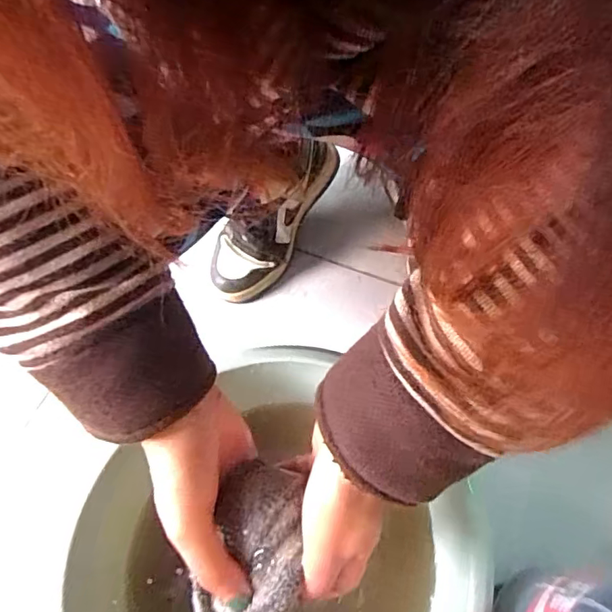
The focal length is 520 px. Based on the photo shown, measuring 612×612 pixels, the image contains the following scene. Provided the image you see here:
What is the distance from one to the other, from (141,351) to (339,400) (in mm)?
110

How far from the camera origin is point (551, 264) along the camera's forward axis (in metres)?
0.16

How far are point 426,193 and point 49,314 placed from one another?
195mm

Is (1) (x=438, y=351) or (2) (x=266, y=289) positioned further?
(2) (x=266, y=289)

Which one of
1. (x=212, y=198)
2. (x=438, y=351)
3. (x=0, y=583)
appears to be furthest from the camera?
(x=0, y=583)

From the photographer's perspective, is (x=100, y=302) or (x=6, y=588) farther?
(x=6, y=588)

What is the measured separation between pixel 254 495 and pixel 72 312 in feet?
0.47

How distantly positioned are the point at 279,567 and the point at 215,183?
0.21m

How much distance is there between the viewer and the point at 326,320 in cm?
64.9

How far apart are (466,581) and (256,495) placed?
19.3cm

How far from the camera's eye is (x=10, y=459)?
61.8cm

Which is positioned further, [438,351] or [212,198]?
[212,198]

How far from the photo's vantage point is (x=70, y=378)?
0.927ft

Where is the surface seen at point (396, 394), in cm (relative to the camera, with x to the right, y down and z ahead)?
(4.3, 4.1, 23.7)

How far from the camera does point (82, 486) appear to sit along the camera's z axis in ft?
2.21

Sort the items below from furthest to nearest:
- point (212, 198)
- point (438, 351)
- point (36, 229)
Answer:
point (212, 198)
point (36, 229)
point (438, 351)

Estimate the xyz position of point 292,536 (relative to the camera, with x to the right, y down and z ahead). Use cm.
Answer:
(-0.5, 12.8, 29.3)

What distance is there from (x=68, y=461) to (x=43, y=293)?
17.99 inches

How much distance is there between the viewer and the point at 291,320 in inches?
25.48

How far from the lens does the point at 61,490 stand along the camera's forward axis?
0.66 metres

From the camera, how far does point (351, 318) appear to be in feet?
2.12

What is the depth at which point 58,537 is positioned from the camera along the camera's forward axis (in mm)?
654

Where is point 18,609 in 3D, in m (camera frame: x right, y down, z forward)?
(-0.313, 0.337, 0.625)
